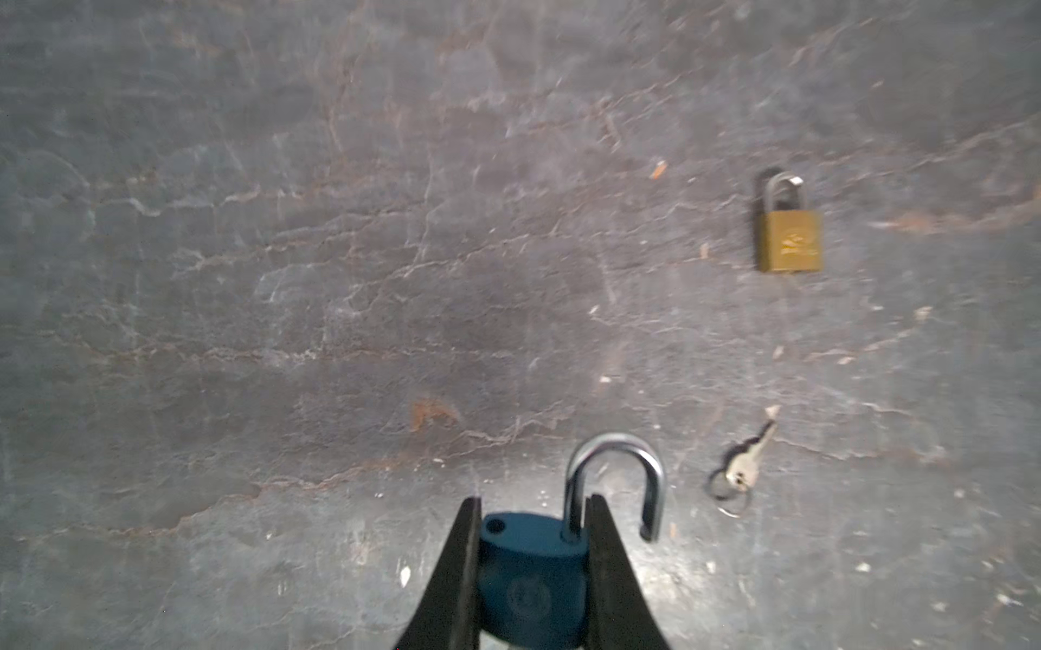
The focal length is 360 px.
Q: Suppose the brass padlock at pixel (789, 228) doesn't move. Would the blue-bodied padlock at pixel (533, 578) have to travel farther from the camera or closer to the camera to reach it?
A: Farther.
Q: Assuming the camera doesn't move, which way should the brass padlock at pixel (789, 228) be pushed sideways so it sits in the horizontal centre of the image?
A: Left.
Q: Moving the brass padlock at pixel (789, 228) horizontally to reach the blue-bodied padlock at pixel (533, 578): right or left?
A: Left.
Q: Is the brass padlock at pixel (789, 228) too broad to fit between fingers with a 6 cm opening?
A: No.
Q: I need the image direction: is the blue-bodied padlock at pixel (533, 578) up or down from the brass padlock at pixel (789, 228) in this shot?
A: Down.
